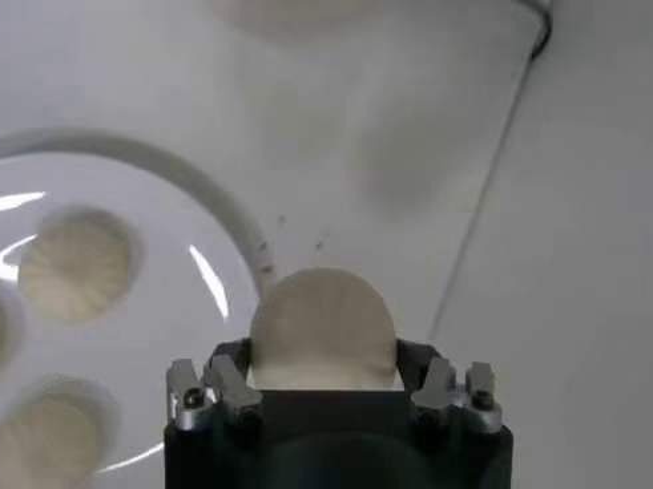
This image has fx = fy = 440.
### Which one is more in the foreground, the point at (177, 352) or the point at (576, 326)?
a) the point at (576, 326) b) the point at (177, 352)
a

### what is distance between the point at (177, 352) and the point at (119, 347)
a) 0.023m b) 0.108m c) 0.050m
c

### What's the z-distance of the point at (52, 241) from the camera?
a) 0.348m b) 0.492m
a

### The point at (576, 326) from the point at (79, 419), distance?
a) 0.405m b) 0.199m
a

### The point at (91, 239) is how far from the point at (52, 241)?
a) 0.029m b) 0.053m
a

